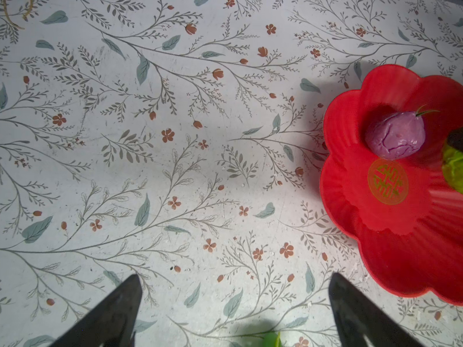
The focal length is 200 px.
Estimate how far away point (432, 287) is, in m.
0.20
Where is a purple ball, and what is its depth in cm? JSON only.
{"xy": [394, 138], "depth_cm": 22.3}
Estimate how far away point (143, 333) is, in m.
0.20
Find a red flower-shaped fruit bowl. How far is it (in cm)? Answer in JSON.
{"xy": [433, 236], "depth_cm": 24.6}
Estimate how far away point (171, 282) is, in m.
0.22
